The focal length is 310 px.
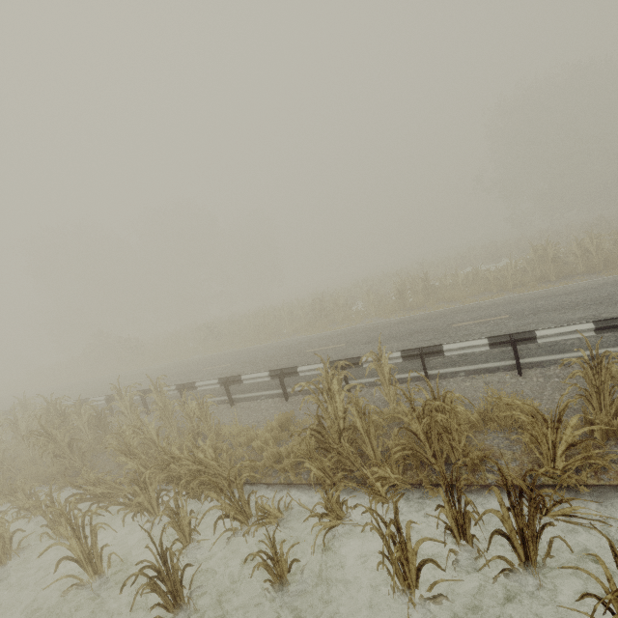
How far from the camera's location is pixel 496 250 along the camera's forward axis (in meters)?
27.2

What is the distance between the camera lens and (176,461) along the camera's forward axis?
5789 millimetres

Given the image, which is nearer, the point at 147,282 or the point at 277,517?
the point at 277,517

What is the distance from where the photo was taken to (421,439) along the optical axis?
4.79 m

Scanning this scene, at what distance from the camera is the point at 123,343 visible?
25656mm

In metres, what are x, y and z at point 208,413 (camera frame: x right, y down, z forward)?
(-2.63, 2.73, 8.05)

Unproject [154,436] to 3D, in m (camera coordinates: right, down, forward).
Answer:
(-3.72, 3.09, 7.47)

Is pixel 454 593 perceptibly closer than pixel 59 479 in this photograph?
Yes

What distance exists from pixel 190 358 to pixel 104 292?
88.5ft

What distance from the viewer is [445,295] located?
16500mm

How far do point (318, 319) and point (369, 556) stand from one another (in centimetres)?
1619

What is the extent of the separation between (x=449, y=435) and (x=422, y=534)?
1.48 m

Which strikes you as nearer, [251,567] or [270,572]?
[270,572]

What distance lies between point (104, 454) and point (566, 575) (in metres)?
10.8

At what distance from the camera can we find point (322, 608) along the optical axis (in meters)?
4.12

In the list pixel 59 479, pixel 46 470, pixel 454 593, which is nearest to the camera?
pixel 454 593

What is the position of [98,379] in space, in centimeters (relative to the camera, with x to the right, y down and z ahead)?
(-1536, 510, 2250)

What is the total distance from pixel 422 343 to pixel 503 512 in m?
7.08

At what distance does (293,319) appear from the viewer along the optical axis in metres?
21.9

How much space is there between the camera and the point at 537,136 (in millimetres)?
34188

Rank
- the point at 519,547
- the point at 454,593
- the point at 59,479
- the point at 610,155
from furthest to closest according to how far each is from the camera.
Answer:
1. the point at 610,155
2. the point at 59,479
3. the point at 454,593
4. the point at 519,547
